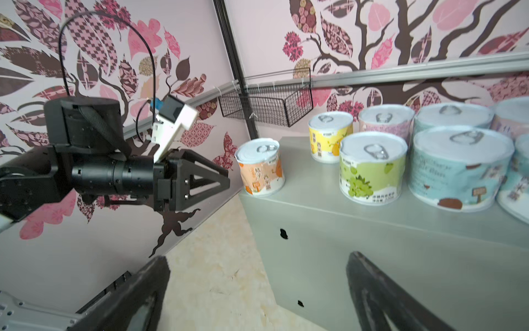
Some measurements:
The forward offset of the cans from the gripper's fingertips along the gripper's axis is 9.4 cm.
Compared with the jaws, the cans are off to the right.
